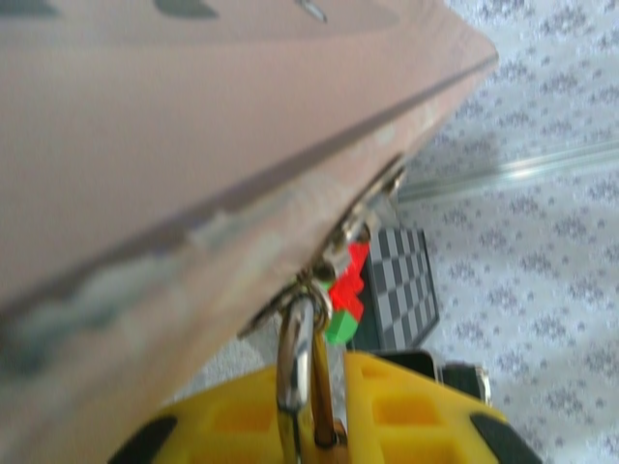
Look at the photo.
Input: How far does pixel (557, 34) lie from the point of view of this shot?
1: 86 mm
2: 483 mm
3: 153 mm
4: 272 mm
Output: 2
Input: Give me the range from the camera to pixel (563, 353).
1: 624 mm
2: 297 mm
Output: 1
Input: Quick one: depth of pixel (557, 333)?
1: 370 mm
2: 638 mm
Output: 2
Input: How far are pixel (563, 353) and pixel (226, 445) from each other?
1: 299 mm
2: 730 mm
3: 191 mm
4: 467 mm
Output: 2
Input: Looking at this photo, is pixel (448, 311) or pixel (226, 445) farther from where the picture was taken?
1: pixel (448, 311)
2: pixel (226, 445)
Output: 1
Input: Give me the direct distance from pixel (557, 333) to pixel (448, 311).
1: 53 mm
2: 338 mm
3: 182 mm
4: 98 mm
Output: 3
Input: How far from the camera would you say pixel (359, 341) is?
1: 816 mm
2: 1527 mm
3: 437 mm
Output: 3
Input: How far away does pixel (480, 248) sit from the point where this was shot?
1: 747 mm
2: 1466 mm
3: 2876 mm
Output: 1
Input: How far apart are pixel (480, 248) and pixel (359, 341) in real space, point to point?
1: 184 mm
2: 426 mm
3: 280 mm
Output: 2
